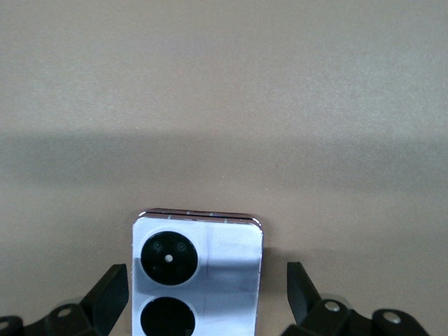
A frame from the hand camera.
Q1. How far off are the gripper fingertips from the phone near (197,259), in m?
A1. 0.020

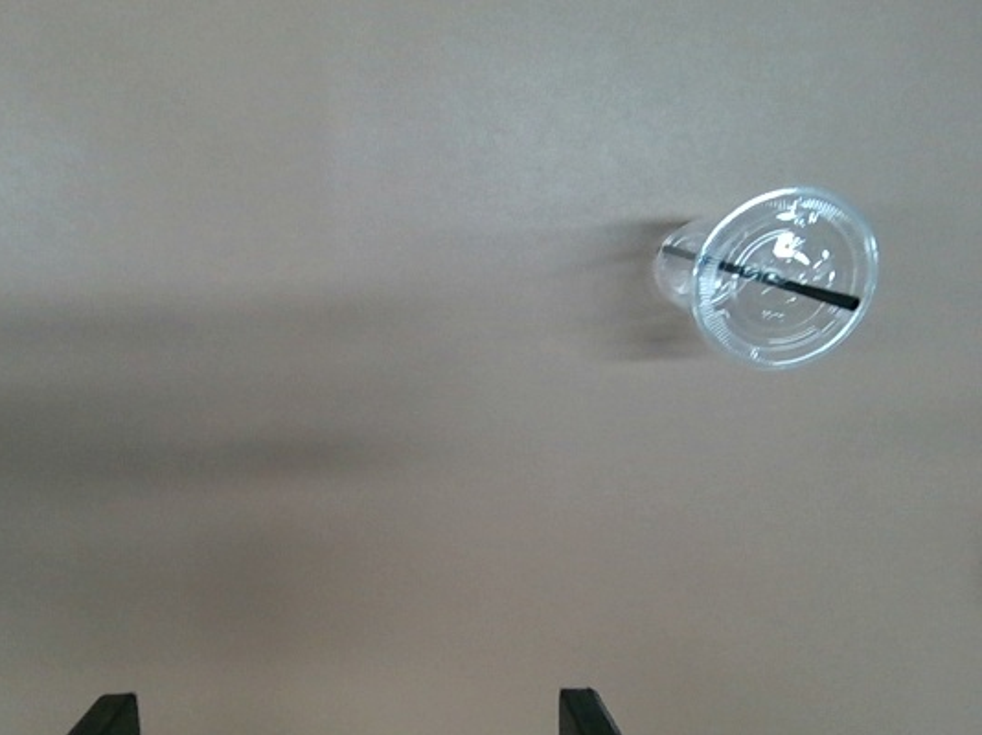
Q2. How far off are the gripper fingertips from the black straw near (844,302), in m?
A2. 0.318

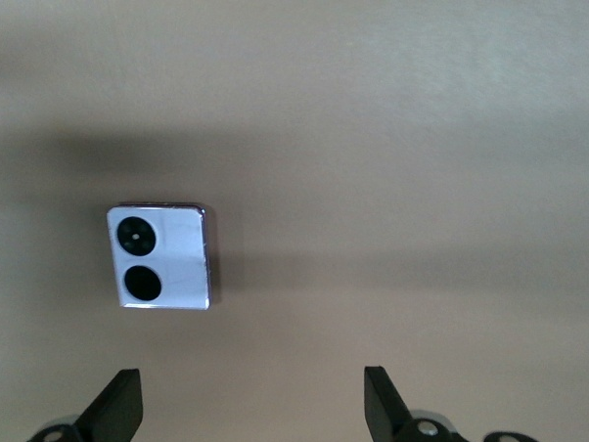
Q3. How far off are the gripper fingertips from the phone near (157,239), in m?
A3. 0.155

